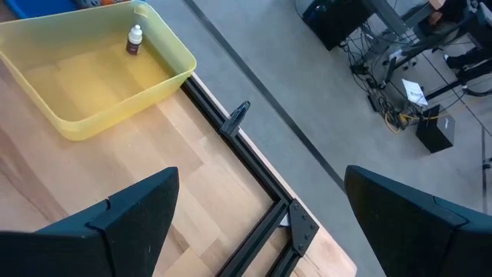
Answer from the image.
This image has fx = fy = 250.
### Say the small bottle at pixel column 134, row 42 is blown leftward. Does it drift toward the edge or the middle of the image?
The edge.

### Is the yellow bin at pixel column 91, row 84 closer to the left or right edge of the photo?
Left.

